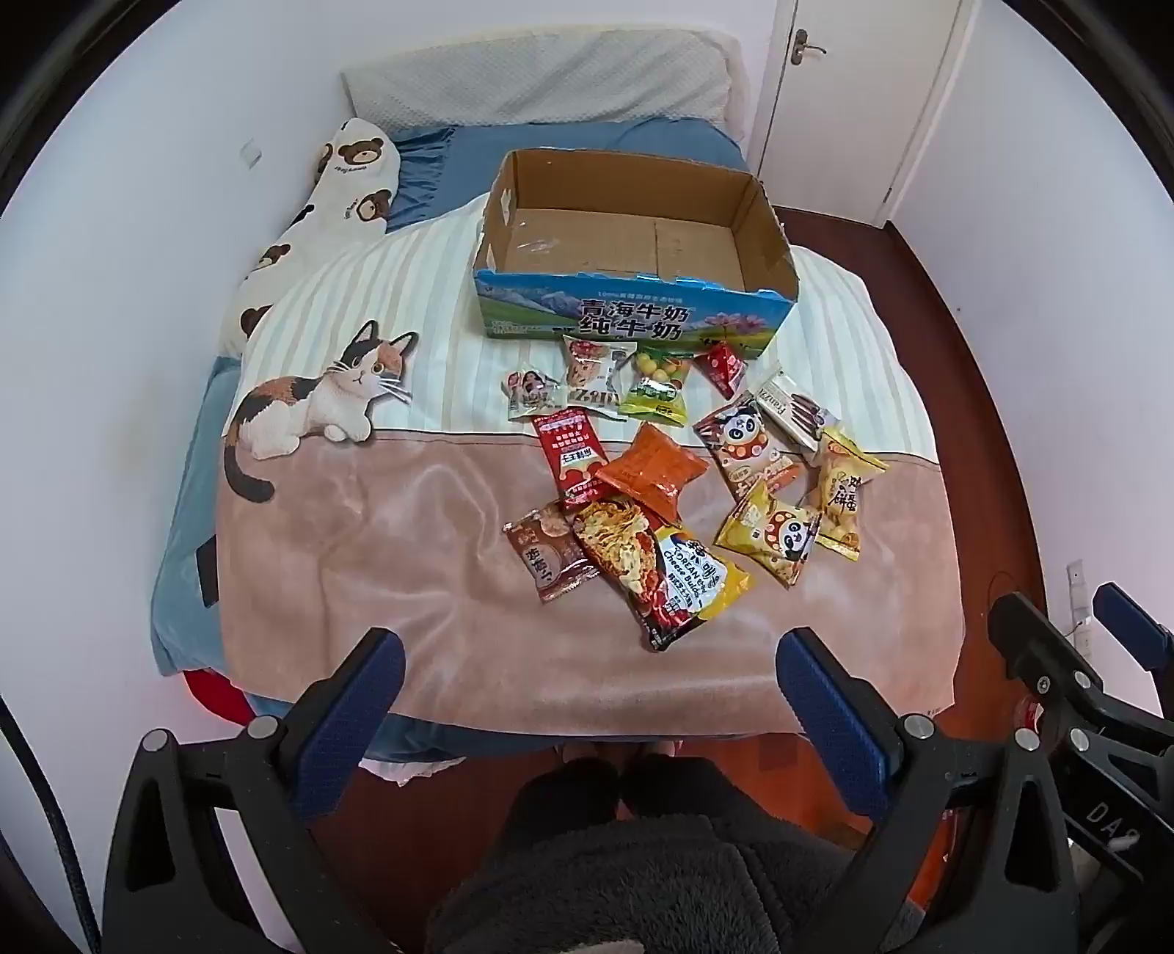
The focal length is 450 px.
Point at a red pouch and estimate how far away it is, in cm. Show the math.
Location: (569, 456)
Opposite edges: (549, 464), (601, 445)
Apparent size = √((601 − 549)² + (464 − 445)²) = 55 px
Real size ≈ 5.5 cm
Depth = focal length × real size ÷ apparent size = 450 × 5.5 ÷ 55 = 45.0 cm
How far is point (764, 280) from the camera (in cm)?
45.5
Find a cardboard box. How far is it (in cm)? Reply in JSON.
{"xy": [630, 318], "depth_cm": 42.3}
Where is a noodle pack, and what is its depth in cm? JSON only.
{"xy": [660, 565], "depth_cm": 38.5}
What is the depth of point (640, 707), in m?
0.357
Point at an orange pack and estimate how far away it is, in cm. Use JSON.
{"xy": [650, 470], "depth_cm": 40.9}
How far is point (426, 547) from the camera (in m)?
0.399
